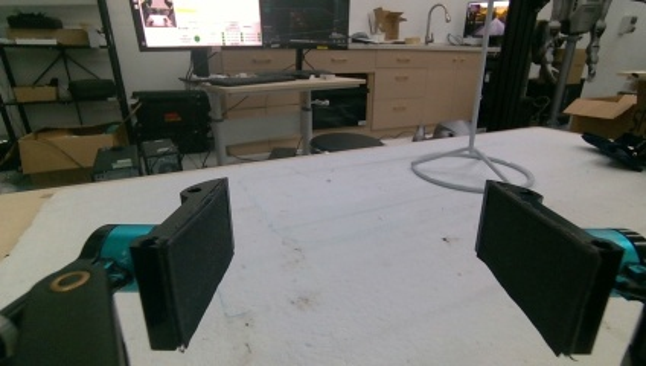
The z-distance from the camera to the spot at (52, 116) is 8 ft.
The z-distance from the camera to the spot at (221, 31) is 5 ft.
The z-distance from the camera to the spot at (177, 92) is 8 ft.
